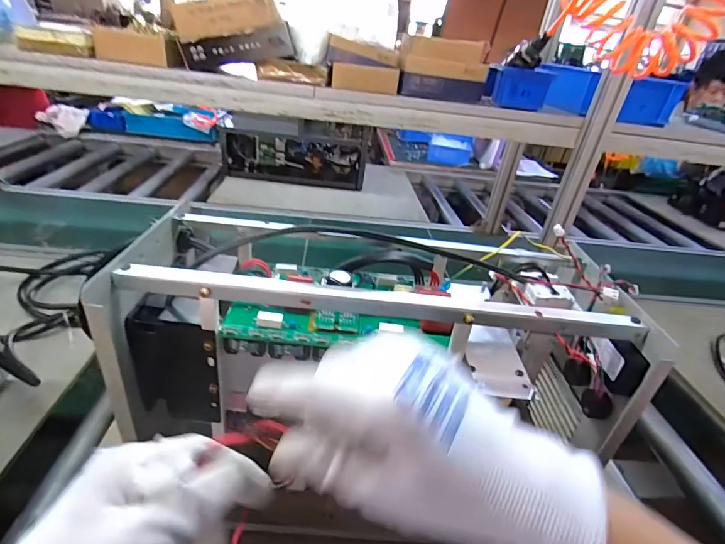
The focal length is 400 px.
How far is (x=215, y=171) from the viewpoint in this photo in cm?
160.4

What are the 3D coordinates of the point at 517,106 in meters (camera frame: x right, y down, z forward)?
(0.318, -0.340, 0.822)

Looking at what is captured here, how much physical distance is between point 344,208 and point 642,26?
37.18 inches

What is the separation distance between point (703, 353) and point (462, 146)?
153.8cm

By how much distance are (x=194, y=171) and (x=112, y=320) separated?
1.712 meters

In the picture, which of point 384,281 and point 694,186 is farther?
point 694,186

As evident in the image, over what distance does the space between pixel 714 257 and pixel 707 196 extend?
16.21 inches

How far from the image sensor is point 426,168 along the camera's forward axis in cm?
192.9

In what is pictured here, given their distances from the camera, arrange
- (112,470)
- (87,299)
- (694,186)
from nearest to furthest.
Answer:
(112,470) → (87,299) → (694,186)

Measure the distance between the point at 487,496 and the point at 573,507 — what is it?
38 mm

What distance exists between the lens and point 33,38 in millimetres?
750

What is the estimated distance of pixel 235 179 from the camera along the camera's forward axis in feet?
4.709

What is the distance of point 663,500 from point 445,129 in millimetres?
790

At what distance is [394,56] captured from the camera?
0.818m

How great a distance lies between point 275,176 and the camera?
160.9 centimetres

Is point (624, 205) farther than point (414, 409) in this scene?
Yes

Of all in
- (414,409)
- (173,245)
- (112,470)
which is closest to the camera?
(414,409)

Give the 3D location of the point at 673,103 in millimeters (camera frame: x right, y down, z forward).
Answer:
(654, -353, 842)

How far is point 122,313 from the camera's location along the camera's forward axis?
34.2cm

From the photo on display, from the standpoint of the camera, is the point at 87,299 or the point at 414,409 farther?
the point at 87,299

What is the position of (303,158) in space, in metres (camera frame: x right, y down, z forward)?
(-0.232, -0.443, 1.566)

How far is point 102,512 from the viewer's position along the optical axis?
18.4 centimetres

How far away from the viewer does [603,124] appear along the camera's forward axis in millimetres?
802
